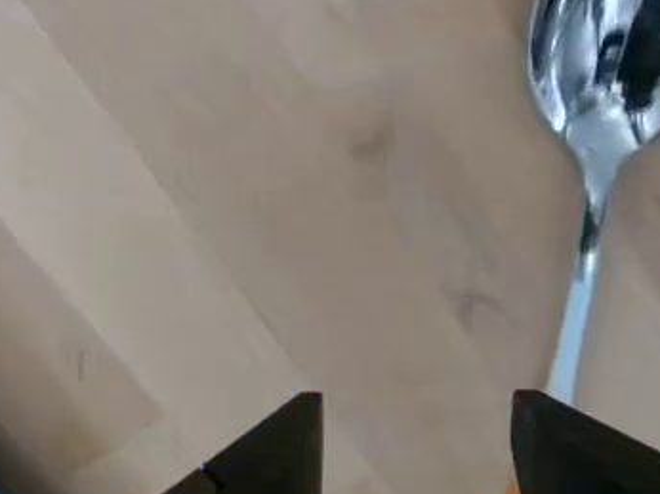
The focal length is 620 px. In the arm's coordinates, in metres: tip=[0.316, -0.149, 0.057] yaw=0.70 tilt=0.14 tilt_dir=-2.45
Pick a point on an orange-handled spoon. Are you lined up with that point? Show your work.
Orange-handled spoon: pixel (630, 18)
Where the gripper would land: (426, 295)
Offset right in the image ≈ 0.038 m
Offset up in the image ≈ 0.067 m
Image right, in the arm's axes = (cos(yaw), sin(yaw)) = (cos(0.70), sin(0.70)) = (0.765, 0.644)
Image up, in the arm's axes = (-sin(yaw), cos(yaw)) = (-0.644, 0.765)
Move = offset right × image right + offset up × image up = 0.038 × (0.765, 0.644) + 0.067 × (-0.644, 0.765) = (-0.014, 0.076) m
Goal = tip + move = (0.316, -0.149) + (-0.014, 0.076) = (0.302, -0.073) m
Distance to move = √((-0.014)² + 0.076²) = 0.077 m
Lined up (within 0.02 m)? 0.077 ≥ 0.02, so no
